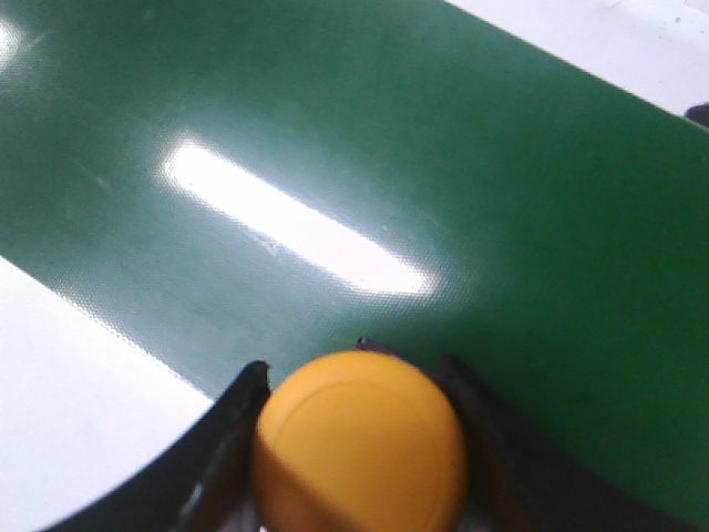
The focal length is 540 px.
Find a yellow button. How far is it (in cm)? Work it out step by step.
Pixel: (360, 449)
Edges: (255, 441), (463, 441)
Size in the image = 463 - 255 = 208 px
Real size ~ 3.2 cm
Depth = focal length * real size / size in the image = 540 * 3.2 / 208 = 8.3 cm
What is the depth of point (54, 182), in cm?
18.5
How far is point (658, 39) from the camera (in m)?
0.247
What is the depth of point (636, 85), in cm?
24.5
